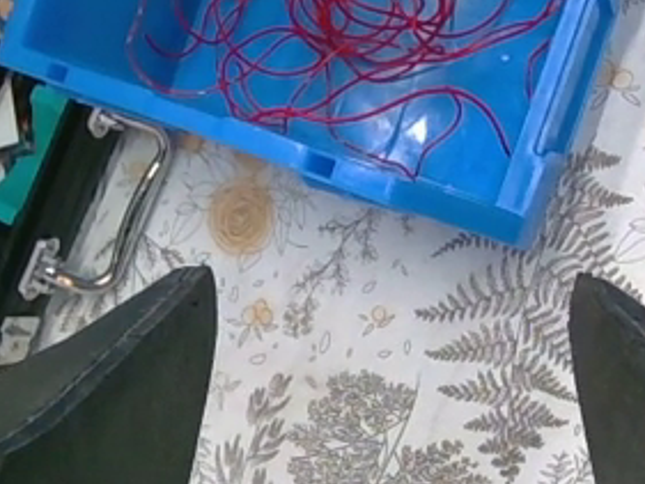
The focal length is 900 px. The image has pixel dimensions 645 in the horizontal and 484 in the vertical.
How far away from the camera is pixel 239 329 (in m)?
0.475

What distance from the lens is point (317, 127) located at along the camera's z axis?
1.501ft

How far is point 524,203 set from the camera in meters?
0.359

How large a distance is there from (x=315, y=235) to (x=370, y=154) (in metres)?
0.050

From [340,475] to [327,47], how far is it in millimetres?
213

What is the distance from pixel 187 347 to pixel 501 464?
30.8 cm

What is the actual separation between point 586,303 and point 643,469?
36mm

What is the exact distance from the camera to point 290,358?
0.462m

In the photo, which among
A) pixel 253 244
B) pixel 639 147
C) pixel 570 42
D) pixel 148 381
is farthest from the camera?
pixel 253 244

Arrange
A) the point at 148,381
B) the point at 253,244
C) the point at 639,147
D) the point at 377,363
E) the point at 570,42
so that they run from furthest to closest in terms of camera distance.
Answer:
the point at 253,244, the point at 377,363, the point at 639,147, the point at 570,42, the point at 148,381

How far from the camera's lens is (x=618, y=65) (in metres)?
0.399

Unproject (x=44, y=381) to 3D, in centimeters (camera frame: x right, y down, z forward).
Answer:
(-2.9, 1.5, 9.8)

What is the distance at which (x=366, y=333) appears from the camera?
0.445 m

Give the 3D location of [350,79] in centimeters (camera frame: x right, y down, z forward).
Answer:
(1.4, -8.2, 45.2)

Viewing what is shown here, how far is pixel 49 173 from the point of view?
1.586ft

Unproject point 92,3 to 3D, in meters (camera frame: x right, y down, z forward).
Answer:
(-0.107, -0.112, 0.426)

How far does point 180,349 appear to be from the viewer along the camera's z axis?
13.2cm

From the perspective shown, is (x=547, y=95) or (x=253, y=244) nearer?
(x=547, y=95)

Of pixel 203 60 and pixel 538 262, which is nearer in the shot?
pixel 538 262

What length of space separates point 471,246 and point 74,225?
0.736 ft

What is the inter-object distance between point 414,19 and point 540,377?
18.2 cm

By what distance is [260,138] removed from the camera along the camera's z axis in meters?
0.347

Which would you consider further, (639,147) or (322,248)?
(322,248)
